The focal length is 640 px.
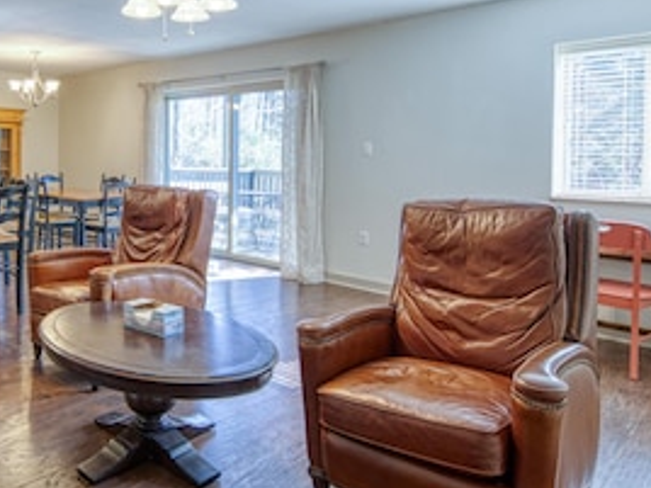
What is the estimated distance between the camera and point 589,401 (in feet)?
7.98

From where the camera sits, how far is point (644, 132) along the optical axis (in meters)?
5.07

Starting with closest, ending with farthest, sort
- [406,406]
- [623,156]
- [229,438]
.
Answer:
[406,406], [229,438], [623,156]

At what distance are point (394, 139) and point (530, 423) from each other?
14.2 ft

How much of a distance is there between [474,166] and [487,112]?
0.44m

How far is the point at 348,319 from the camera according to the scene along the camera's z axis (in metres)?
2.58

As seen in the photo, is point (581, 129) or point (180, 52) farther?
point (180, 52)

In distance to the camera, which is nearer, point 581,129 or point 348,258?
point 581,129

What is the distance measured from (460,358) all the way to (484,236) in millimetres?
478

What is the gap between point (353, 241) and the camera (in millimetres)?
6467

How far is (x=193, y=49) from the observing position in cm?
712

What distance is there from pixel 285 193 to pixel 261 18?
185 cm

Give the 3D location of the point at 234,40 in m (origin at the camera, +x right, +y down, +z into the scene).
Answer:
(-0.99, -2.16, 6.59)

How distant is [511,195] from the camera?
556 cm

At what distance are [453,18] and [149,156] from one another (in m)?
4.01

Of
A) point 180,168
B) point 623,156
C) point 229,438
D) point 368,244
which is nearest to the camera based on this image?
point 229,438

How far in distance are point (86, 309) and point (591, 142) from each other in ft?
13.1

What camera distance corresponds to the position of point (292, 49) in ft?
21.8

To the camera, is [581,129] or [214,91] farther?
[214,91]

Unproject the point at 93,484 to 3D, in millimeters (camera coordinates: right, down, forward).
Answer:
(-895, 922, 2365)

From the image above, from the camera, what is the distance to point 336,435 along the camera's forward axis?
233 centimetres

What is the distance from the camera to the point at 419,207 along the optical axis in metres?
2.95

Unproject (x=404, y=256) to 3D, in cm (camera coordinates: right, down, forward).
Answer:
(29, 4, 293)
